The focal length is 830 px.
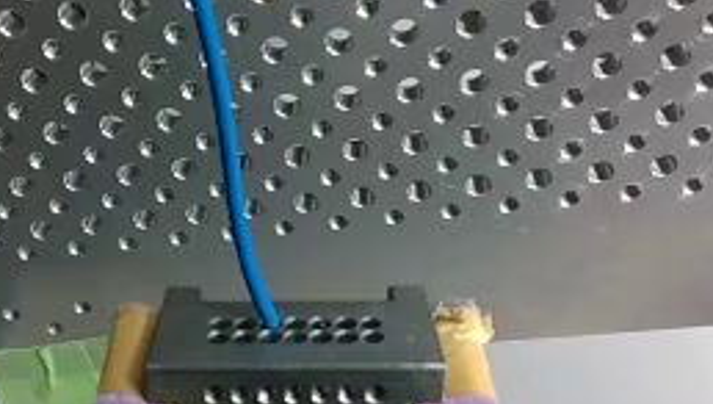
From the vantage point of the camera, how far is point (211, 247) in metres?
0.305

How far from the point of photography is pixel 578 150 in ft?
0.931

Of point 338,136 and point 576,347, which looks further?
point 576,347

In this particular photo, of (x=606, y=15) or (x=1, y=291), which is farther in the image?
(x=1, y=291)

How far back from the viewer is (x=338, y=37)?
0.260 m

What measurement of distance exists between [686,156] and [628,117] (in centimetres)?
2.6

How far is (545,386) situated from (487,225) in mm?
98

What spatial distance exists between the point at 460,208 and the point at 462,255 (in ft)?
0.072

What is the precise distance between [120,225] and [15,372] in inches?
3.91

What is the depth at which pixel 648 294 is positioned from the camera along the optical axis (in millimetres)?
322

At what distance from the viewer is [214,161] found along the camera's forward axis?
0.281 m

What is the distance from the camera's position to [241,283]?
31.6cm

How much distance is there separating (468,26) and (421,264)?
94mm

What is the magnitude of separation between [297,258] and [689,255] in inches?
5.55

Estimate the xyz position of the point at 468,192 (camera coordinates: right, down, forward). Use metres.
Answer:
(0.039, -0.003, 0.292)

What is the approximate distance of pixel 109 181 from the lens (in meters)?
0.286

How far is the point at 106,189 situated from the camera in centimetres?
28.8

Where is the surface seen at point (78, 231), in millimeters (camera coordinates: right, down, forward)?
(-102, 11, 299)

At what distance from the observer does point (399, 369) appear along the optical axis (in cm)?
10.1

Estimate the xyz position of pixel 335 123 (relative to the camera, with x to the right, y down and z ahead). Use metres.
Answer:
(-0.007, -0.026, 0.274)
